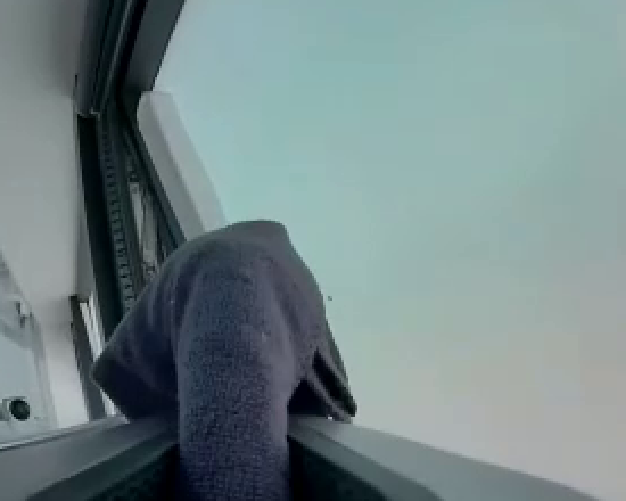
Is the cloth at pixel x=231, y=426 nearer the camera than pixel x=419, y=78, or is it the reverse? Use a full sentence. Comparing the cloth at pixel x=231, y=426 and pixel x=419, y=78, the smaller distance from the camera belongs to the cloth at pixel x=231, y=426.
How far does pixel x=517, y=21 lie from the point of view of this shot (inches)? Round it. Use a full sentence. Seen from the camera, pixel x=517, y=21 lies at a depth of 7 inches.
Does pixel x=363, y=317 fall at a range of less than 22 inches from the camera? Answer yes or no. Yes
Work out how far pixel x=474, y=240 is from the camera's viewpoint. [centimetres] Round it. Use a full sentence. The range from the camera to pixel x=474, y=240 is 24 centimetres.
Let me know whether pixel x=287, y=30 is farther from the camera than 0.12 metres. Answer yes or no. Yes
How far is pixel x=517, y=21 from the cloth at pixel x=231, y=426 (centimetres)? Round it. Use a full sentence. As the crow flies, pixel x=517, y=21 to the cloth at pixel x=231, y=426 is 25 centimetres.
